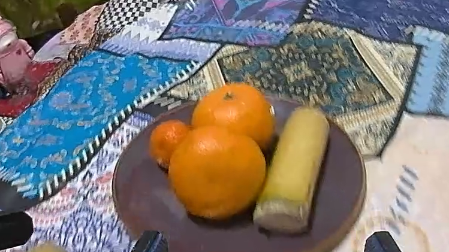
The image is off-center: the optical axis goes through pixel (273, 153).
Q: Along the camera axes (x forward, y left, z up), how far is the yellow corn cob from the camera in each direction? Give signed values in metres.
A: (0.255, -0.020, -0.014)
